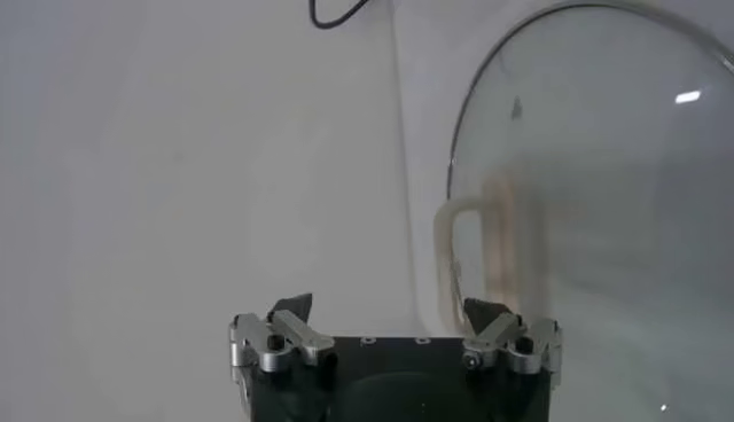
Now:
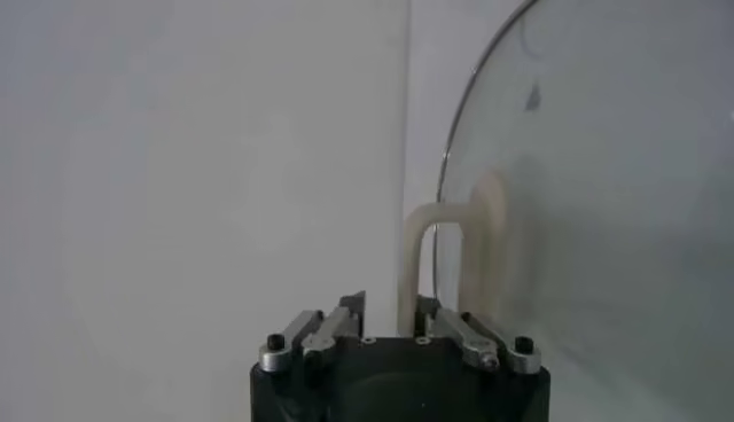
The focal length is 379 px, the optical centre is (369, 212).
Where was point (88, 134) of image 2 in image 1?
[130, 186]
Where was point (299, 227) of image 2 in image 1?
[323, 247]
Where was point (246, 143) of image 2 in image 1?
[268, 178]
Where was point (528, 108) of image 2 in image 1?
[513, 117]
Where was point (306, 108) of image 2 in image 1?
[318, 141]
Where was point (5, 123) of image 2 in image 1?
[58, 185]
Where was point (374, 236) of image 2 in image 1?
[390, 247]
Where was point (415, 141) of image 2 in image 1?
[418, 158]
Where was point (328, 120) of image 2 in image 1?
[338, 150]
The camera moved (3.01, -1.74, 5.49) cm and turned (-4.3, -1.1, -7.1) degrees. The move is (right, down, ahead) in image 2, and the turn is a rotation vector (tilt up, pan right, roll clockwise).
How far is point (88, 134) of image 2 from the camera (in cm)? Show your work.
Match in image 1: (130, 186)
Lens distortion: small
With the camera's turn undone = (130, 186) rotated by (4.3, 1.1, 7.1) degrees = (144, 129)
Parallax in x = 144 - 88 = 56 px
Pixels from centre = 144 - 369 = -225 px
Depth = (focal length * move right - pixels from centre * move ahead) / parallax = (379 * 3.01 - (-225) * 5.49) / 56 = (1140.79 - (-1235.25)) / 56 = 2376.04 / 56 = 42.4 cm
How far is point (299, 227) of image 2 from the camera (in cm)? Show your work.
Match in image 1: (323, 247)
Lens distortion: small
With the camera's turn undone = (323, 247) rotated by (4.3, 1.1, 7.1) degrees = (328, 213)
Parallax in x = 328 - 299 = 29 px
Pixels from centre = 328 - 369 = -41 px
Depth = (focal length * move right - pixels from centre * move ahead) / parallax = (379 * 3.01 - (-41) * 5.49) / 29 = (1140.79 - (-225.09)) / 29 = 1365.88 / 29 = 47.1 cm
